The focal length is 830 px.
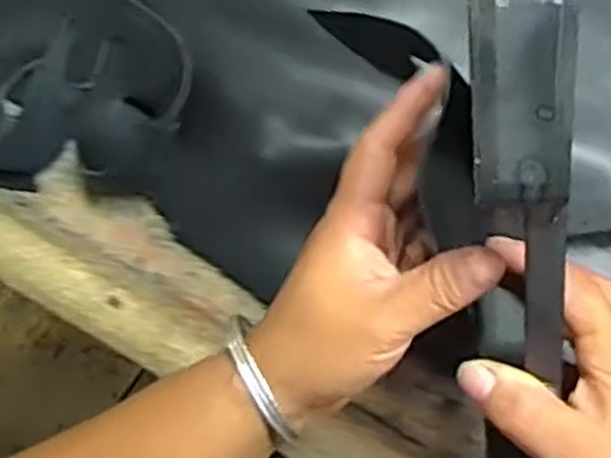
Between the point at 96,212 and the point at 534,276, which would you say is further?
the point at 96,212

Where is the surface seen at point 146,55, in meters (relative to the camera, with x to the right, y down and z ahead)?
(-0.102, -0.112, 0.536)

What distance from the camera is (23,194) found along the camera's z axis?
53.8 cm

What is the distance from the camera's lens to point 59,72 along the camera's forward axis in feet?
1.814

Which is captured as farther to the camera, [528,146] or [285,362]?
[285,362]

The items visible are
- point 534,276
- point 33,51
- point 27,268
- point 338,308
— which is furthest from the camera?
point 33,51

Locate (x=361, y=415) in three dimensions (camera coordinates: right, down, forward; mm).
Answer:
(32, 107, 475)

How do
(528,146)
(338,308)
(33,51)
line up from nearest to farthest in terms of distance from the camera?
1. (528,146)
2. (338,308)
3. (33,51)

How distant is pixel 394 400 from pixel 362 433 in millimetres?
33

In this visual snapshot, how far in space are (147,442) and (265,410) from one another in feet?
0.167

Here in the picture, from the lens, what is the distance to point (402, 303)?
0.334m

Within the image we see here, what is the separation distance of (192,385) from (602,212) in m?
0.270

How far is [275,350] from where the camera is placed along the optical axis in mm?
354

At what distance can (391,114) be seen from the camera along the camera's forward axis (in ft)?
1.145

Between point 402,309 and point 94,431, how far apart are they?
0.146 meters

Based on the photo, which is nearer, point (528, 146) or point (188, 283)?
point (528, 146)

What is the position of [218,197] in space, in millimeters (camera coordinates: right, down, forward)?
(-53, -20, 513)

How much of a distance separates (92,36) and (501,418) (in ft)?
1.245

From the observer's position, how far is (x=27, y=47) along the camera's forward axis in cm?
55.8

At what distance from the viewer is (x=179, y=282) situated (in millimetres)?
520

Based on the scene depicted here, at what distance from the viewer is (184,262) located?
1.727 feet

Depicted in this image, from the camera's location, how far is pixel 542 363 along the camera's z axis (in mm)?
333
